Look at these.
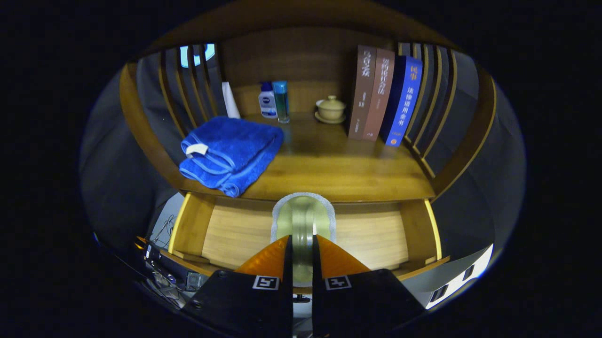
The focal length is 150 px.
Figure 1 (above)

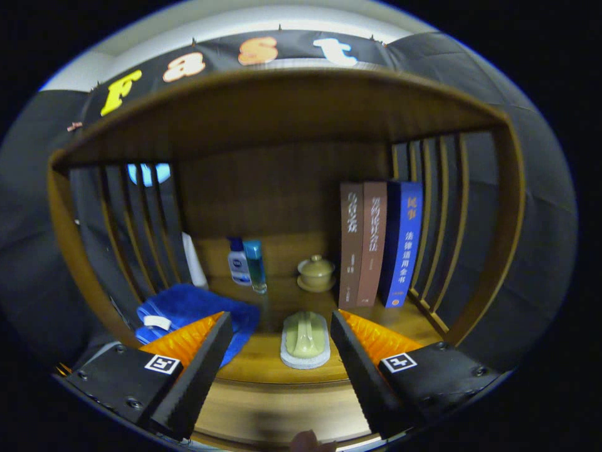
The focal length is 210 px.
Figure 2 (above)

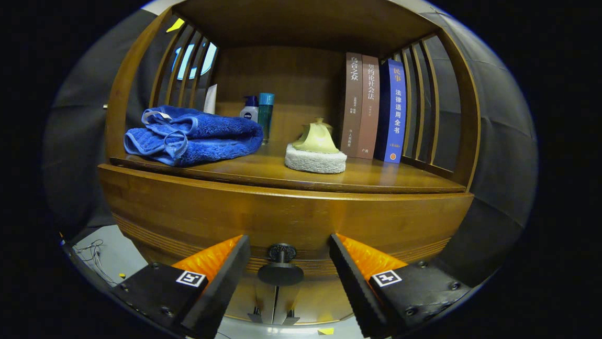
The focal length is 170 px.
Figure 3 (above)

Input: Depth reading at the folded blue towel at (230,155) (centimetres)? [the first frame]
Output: 22.3
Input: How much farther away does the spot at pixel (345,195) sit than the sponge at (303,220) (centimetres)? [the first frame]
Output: 9.8
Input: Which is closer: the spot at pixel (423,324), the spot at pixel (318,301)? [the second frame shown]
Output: spot at pixel (423,324)
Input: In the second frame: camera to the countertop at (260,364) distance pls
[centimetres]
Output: 23.3
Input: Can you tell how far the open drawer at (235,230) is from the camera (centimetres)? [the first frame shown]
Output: 31.0
